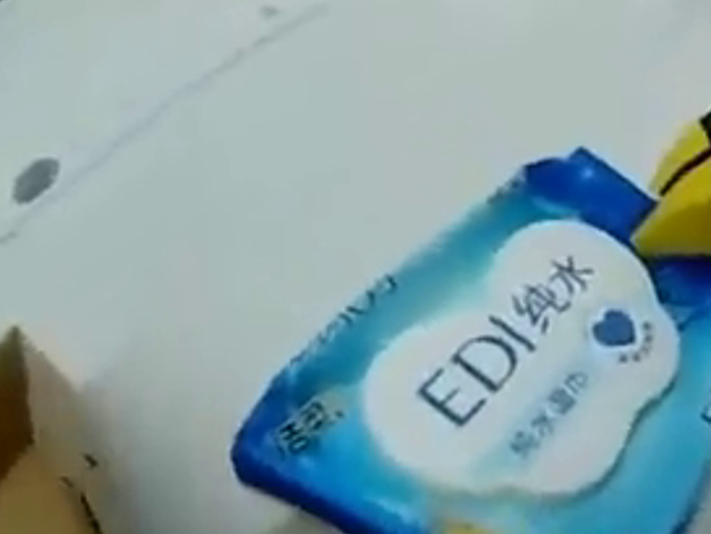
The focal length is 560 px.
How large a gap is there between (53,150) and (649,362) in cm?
37.2

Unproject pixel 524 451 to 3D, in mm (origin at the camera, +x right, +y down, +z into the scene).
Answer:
(45, 50, 139)

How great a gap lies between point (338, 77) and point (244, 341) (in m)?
0.18

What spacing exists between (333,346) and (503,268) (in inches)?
2.41

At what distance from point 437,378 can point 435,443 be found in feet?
0.07

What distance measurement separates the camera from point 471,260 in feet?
0.59

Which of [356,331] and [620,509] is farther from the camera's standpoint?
[356,331]

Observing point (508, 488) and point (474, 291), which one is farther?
point (474, 291)

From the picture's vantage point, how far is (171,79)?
35.5 centimetres

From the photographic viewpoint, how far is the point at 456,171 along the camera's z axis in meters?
0.26

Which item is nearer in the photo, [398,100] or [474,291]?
[474,291]

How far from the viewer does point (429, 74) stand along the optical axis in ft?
1.00

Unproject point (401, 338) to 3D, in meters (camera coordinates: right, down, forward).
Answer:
(0.014, 0.021, 0.164)

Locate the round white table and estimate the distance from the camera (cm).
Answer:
(338, 66), 32.5 cm

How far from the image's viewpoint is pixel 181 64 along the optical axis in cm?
36.6

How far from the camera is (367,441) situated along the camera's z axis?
14.5 centimetres

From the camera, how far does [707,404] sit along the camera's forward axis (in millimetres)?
138

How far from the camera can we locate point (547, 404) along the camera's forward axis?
146mm
